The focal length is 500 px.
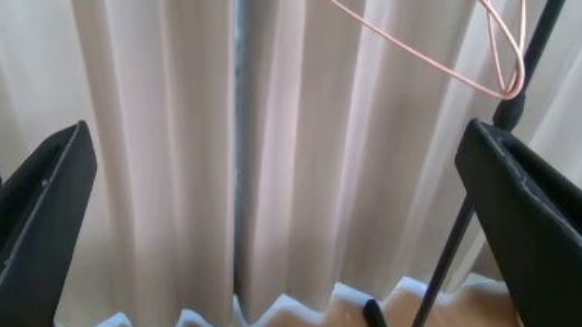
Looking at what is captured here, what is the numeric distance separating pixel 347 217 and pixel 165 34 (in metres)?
0.649

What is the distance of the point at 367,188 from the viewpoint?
1.197 meters

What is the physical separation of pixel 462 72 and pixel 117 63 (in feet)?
2.036

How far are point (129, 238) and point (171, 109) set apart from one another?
301 millimetres

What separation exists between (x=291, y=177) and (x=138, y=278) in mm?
412

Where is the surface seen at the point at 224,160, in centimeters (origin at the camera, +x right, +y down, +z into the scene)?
(-12.6, -0.7, 94.4)

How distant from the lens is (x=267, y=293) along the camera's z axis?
1.325 metres

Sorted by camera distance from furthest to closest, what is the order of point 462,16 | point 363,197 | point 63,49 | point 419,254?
point 419,254 > point 363,197 > point 462,16 > point 63,49

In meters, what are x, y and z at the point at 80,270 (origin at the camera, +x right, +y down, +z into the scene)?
(-0.484, 0.247, 1.119)

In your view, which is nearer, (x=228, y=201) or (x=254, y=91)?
(x=254, y=91)

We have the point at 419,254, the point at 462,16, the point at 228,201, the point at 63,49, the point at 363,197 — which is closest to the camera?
the point at 63,49

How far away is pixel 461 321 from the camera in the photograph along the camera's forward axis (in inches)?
57.26

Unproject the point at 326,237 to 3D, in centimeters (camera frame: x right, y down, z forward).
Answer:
(7.9, 17.0, 118.4)

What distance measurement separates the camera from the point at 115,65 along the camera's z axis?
764mm

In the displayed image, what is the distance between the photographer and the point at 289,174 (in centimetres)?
108.7

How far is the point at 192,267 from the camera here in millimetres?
1222

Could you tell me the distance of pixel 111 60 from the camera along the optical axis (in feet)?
2.471

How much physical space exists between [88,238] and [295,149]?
1.598 ft

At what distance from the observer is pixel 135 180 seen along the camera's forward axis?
0.939 m

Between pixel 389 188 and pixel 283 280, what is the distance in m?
0.402

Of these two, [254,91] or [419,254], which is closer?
[254,91]

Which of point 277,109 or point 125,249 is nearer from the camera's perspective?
point 277,109

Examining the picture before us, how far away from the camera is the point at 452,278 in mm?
1439
